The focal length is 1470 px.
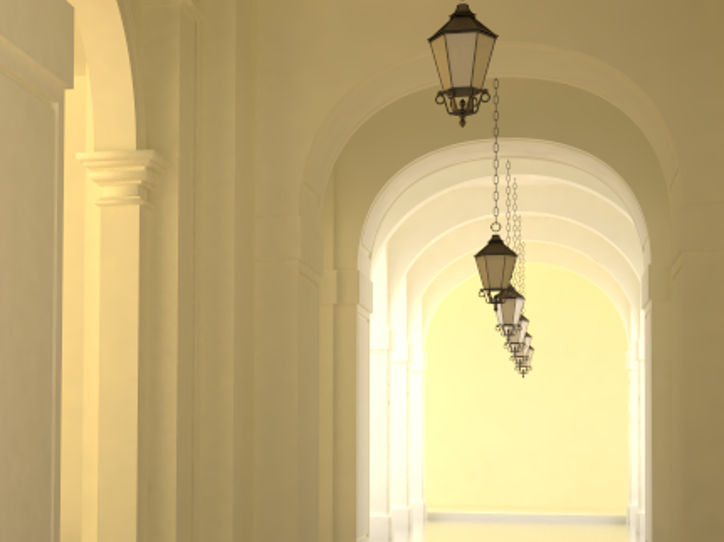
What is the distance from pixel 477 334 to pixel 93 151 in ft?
93.5

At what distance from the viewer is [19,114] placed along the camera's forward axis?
22.4 ft

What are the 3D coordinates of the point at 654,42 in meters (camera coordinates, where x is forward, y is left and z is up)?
(14.31, -2.69, 2.10)

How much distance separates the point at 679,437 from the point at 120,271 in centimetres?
563

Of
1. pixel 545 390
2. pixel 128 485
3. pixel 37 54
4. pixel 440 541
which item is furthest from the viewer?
pixel 545 390

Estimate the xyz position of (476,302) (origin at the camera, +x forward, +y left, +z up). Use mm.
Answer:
(40968, -3086, -909)

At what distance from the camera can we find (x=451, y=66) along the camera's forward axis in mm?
10738

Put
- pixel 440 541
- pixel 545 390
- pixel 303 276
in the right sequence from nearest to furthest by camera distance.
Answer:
pixel 303 276 < pixel 440 541 < pixel 545 390

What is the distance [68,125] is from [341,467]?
232 inches

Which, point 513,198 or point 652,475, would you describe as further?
point 513,198

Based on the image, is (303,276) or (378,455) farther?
(378,455)

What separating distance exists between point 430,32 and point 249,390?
3873 millimetres

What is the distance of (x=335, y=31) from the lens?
1471cm

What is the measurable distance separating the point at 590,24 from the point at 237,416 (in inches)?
196

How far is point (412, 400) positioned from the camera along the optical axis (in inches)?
1394

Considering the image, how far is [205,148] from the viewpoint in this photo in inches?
540

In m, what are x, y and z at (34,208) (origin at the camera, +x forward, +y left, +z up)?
(6.99, 1.57, 0.30)

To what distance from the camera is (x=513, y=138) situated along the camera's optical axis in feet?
62.2

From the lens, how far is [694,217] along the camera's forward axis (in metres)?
14.0

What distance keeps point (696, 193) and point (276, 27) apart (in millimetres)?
4330

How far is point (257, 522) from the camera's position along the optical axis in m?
14.2

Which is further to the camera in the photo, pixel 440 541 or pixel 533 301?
pixel 533 301

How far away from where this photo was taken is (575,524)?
33.9m
